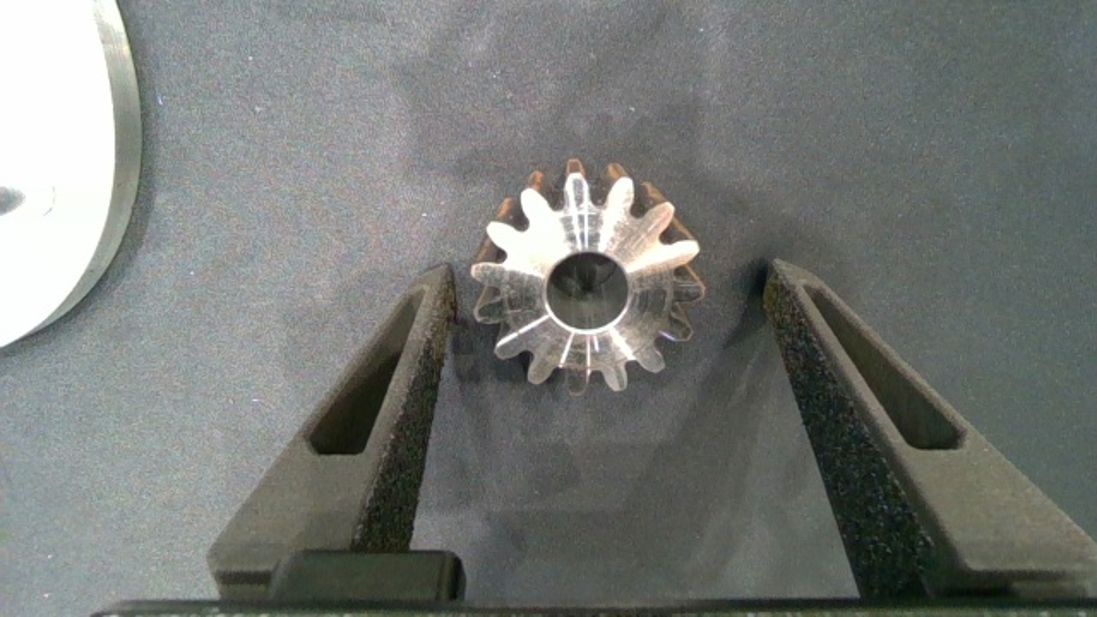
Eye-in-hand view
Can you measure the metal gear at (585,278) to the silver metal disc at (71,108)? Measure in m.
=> 0.102 meters.
